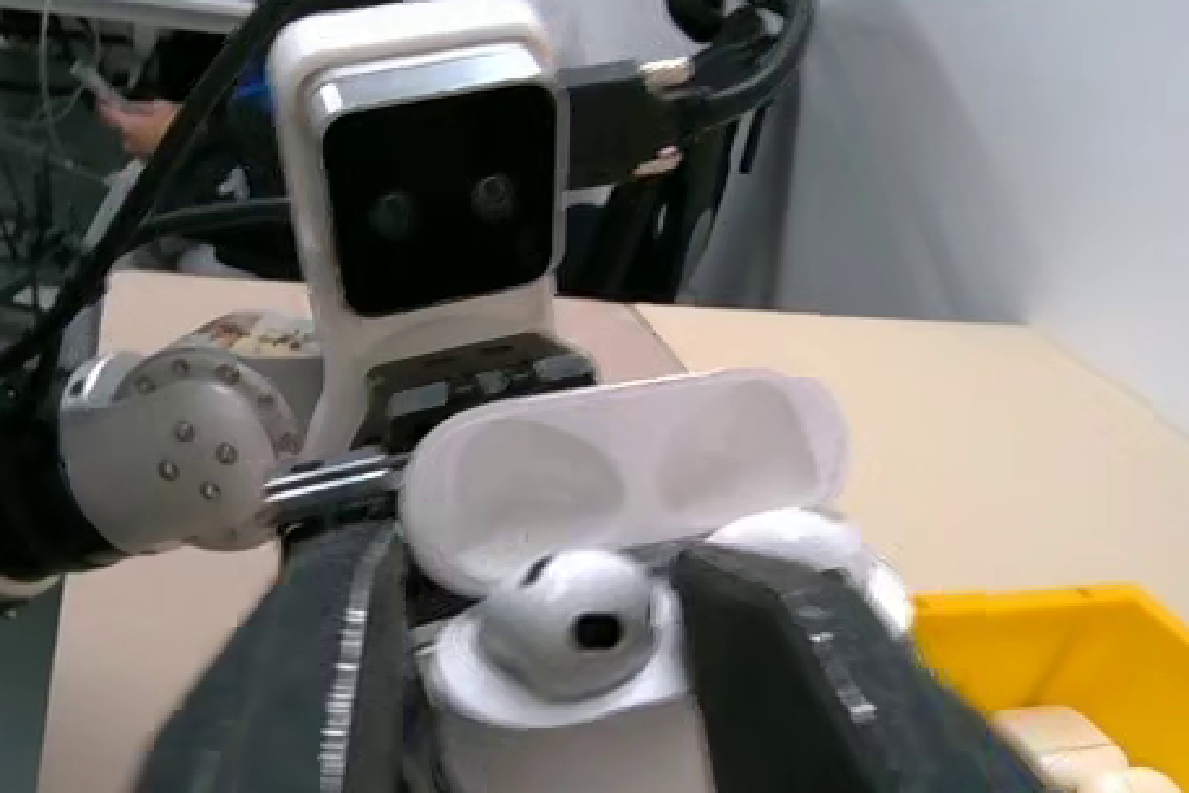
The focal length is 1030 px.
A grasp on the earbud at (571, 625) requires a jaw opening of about 0.02m.
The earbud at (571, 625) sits 0.10m from the camera.
